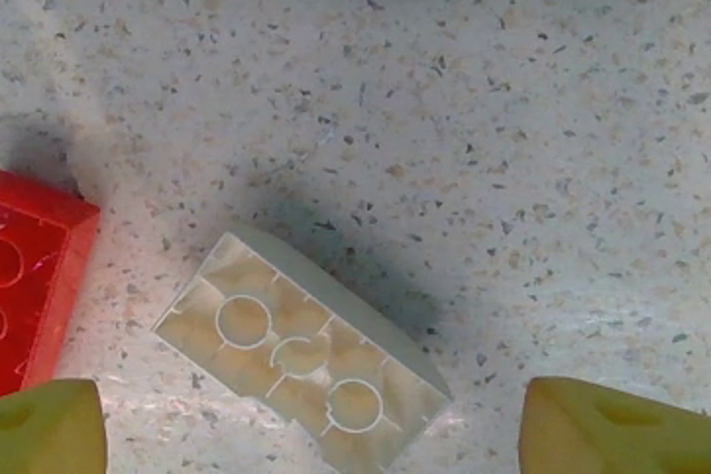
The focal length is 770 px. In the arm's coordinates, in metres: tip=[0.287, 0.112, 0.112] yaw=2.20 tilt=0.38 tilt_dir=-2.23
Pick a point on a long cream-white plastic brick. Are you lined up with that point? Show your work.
Long cream-white plastic brick: at (260, 319)
Spot straight below the gripper: (354, 230)
Offset right in the picture ~ -0.020 m
Offset up in the picture ~ -0.016 m
Picture right, in the arm's axes = (cos(yaw), sin(yaw)) = (cos(2.20), sin(2.20)) = (-0.589, 0.808)
Picture up, in the arm's axes = (-sin(yaw), cos(yaw)) = (-0.808, -0.589)
Move = offset right * picture right + offset up * picture up = -0.020 * (-0.589, 0.808) + (-0.016) * (-0.808, -0.589) = (0.025, -0.007) m
Target = tip + move = (0.287, 0.112) + (0.025, -0.007) = (0.312, 0.105) m
Distance to move = sqrt(0.025**2 + (-0.007)**2) = 0.026 m
Lined up (within 0.02 m)? 0.026 >= 0.02, so no
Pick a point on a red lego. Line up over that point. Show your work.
Red lego: at (14, 242)
Spot straight below the gripper: (354, 230)
Offset right in the picture ~ -0.080 m
Offset up in the picture ~ 0.001 m
Picture right, in the arm's axes = (cos(yaw), sin(yaw)) = (cos(2.20), sin(2.20)) = (-0.589, 0.808)
Picture up, in the arm's axes = (-sin(yaw), cos(yaw)) = (-0.808, -0.589)
Move = offset right * picture right + offset up * picture up = -0.080 * (-0.589, 0.808) + 0.001 * (-0.808, -0.589) = (0.046, -0.065) m
Target = tip + move = (0.287, 0.112) + (0.046, -0.065) = (0.333, 0.047) m
Distance to move = sqrt(0.046**2 + (-0.065)**2) = 0.080 m
Already lined up (within 0.02 m)? 0.080 >= 0.02, so no
